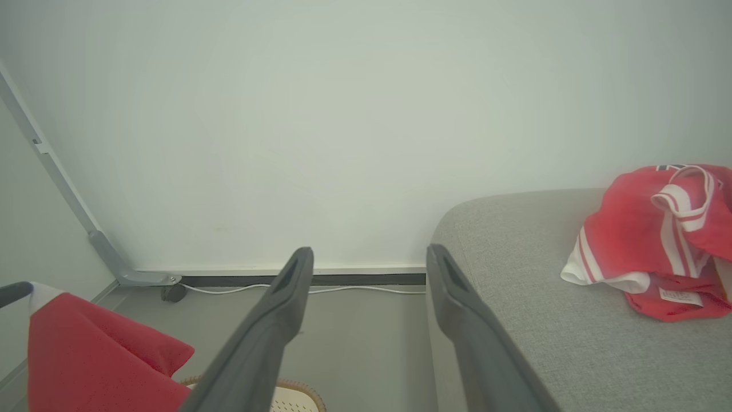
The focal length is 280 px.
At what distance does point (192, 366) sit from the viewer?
0.648 m

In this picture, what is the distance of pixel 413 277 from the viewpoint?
2.705ft

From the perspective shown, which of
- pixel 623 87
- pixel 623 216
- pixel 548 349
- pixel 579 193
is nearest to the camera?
pixel 548 349

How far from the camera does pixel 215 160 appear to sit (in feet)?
2.256

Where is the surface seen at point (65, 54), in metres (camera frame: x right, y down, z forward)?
(-0.652, -0.377, 0.577)

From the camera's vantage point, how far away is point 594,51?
491 millimetres

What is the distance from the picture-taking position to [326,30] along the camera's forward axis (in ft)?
1.708

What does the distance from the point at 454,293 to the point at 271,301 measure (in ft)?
0.177

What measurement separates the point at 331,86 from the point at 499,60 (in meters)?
0.323

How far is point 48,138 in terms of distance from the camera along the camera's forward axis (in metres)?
0.688

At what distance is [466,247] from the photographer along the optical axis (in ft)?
1.328

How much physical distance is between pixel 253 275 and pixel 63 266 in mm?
489

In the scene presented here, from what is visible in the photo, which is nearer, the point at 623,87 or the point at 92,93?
the point at 623,87

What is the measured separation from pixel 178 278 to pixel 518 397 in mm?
1036

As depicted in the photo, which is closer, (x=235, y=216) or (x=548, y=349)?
(x=548, y=349)

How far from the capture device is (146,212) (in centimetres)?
79.2

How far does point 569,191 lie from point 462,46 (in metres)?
0.324

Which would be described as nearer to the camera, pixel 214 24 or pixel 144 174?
pixel 214 24

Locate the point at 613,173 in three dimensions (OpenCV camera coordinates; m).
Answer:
(0.552, -0.117, 0.605)

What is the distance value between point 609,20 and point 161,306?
4.206 ft

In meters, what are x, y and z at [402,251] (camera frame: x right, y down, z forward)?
(0.106, 0.068, 0.788)

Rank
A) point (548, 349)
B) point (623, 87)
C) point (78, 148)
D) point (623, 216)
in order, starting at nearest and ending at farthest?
point (548, 349)
point (623, 216)
point (623, 87)
point (78, 148)

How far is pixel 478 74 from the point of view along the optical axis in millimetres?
534
